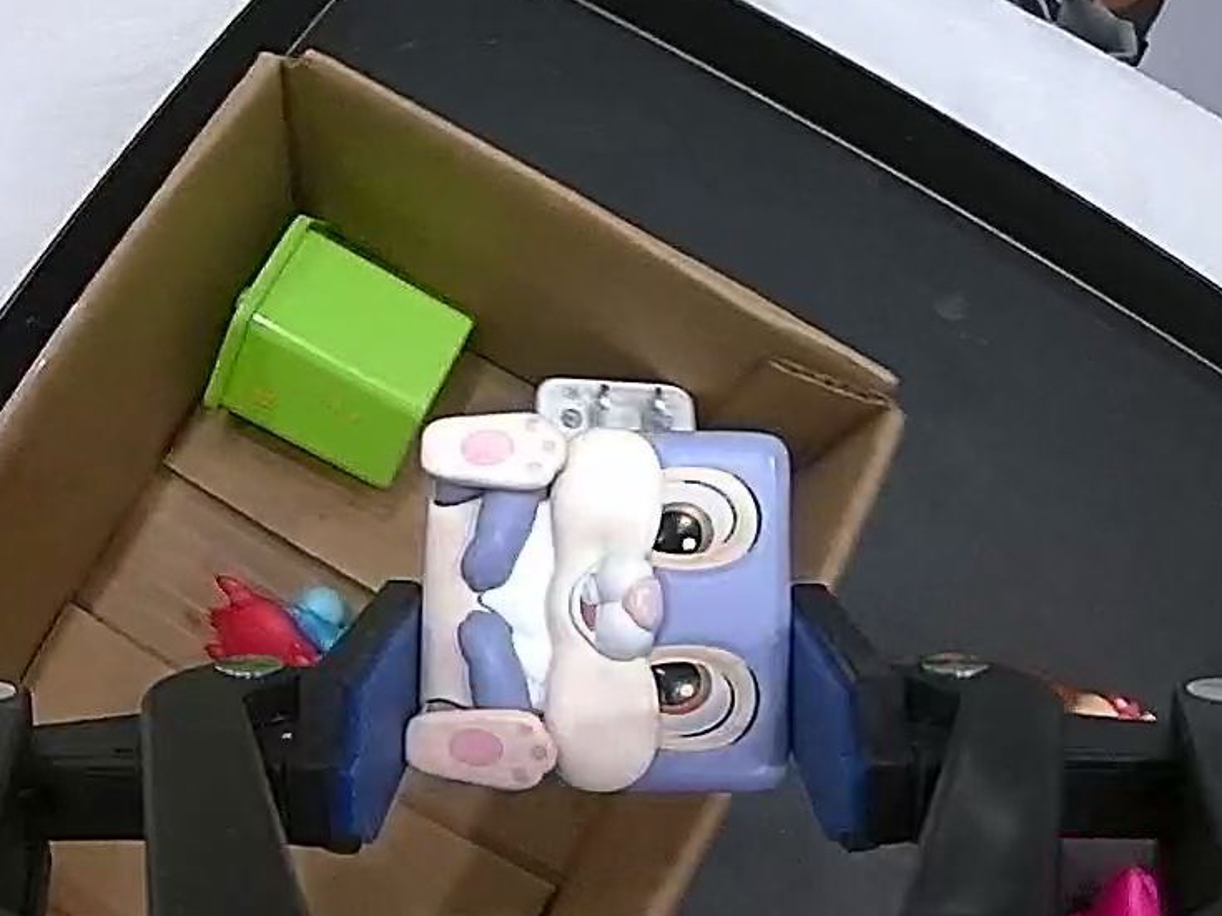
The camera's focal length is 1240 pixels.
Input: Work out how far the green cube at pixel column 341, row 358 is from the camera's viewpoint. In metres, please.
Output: Roughly 0.276m.
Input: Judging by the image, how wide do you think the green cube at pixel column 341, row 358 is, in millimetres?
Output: Roughly 52mm.
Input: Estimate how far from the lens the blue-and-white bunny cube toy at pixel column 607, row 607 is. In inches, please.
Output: Roughly 5.0in.
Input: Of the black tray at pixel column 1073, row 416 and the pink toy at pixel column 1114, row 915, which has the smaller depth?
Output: The pink toy.
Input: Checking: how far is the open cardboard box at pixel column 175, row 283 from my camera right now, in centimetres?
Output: Roughly 25.9cm.
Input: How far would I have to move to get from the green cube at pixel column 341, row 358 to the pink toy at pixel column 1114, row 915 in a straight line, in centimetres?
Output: Roughly 25.1cm.
